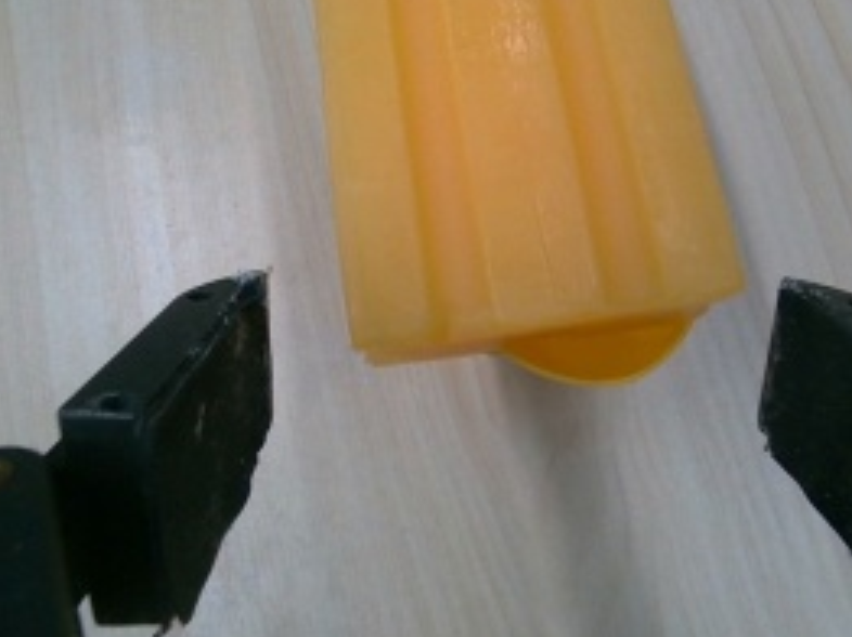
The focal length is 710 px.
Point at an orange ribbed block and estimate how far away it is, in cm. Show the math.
Location: (538, 238)
Edge pixels: (328, 142), (694, 102)
Span in the image = sqrt((694 - 328)^2 + (142 - 102)^2) = 368 px
True span: about 6.9 cm
Depth = focal length * true span / span in the image = 710 * 6.9 / 368 = 13.3 cm
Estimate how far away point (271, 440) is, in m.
0.203
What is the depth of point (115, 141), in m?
0.231
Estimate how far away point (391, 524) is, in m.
0.196
